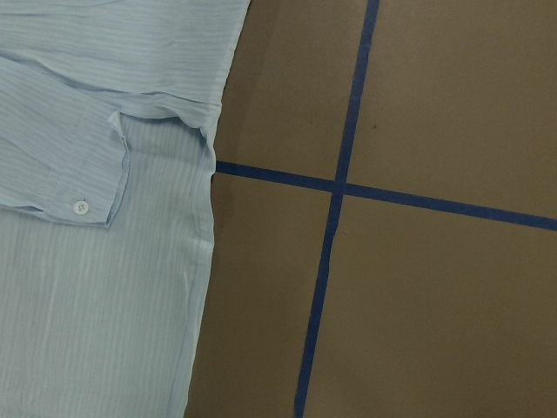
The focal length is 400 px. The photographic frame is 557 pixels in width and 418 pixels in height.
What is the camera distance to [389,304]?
0.34m

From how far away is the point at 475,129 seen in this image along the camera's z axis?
342mm

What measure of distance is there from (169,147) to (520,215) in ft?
1.00

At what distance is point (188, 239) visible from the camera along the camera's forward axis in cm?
34.6

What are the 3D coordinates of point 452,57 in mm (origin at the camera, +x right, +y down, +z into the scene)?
(147, -128, 342)

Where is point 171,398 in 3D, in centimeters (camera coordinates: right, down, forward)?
(-9.4, 16.5, 34.8)

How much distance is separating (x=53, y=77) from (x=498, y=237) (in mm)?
405

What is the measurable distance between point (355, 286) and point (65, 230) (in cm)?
25.5

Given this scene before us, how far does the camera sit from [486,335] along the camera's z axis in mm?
344

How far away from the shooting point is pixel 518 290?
13.51 inches

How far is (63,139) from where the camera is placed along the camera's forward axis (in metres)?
0.35

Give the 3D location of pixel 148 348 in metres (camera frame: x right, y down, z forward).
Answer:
(-0.114, 0.122, 0.349)

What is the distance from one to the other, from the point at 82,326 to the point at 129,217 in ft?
0.34

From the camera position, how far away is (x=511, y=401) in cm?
34.5

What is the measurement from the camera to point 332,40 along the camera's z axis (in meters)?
0.34

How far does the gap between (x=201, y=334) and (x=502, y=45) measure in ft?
1.17

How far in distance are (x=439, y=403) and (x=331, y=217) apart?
0.18 m

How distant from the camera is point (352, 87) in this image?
1.131 ft
